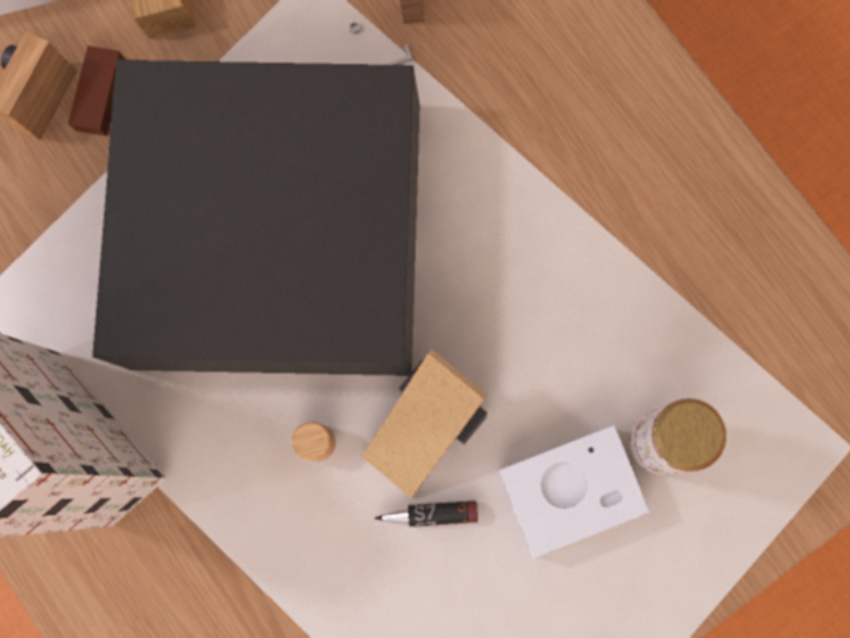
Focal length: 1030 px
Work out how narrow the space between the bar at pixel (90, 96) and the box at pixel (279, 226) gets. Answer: 3 centimeters
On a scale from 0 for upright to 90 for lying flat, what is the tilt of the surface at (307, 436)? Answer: 90 deg
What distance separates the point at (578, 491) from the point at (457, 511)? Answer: 10 centimeters
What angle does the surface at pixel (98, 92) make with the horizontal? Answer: 0 deg
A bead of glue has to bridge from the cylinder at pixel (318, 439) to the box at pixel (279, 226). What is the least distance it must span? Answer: 4 centimeters
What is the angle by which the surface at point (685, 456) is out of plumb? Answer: 89 deg
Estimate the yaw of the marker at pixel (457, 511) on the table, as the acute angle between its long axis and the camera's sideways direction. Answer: 3 deg
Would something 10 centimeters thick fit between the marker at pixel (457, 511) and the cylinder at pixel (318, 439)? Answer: No
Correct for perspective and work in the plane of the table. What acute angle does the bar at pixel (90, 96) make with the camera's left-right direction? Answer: 80 deg
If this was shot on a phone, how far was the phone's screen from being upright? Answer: 80 deg
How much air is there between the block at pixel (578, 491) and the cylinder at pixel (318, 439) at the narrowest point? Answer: 14 centimeters
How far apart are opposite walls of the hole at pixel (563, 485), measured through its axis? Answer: 4 centimeters
